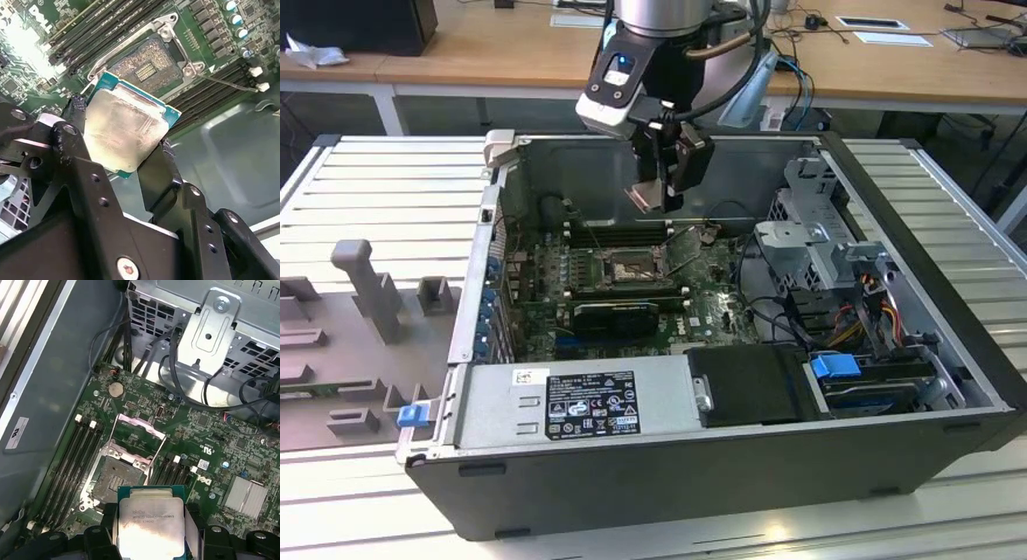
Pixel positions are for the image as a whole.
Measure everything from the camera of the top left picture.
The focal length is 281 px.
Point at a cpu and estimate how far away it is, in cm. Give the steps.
Location: (129, 131)
Endpoints: (86, 107), (155, 147)
Apparent size = sqrt((155 - 86)^2 + (147 - 107)^2) = 80 px
Actual size ≈ 4.2 cm
Distance = focal length * actual size / apparent size = 281 * 4.2 / 80 = 14.8 cm
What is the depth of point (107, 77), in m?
0.132
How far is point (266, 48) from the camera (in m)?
0.266
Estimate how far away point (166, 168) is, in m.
0.134
